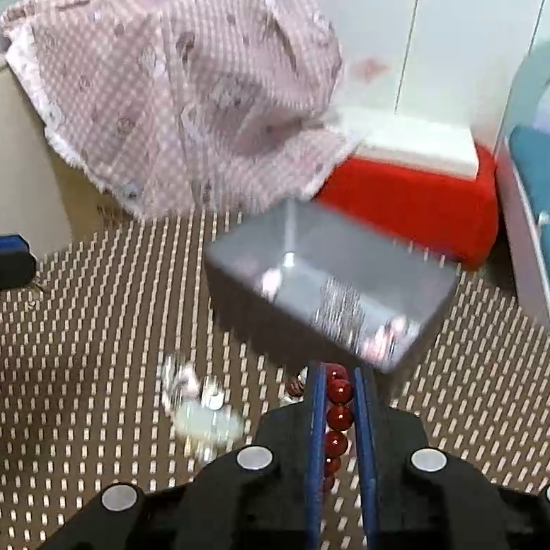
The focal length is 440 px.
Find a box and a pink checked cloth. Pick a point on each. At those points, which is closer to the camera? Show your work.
Box: pixel (308, 286), depth ≈ 34.9 cm
Pink checked cloth: pixel (190, 90), depth ≈ 76.8 cm
Compare the depths: 34.9 < 76.8
Closer to the camera: box
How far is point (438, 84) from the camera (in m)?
1.373
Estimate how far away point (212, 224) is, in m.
0.403
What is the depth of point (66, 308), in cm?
30.7
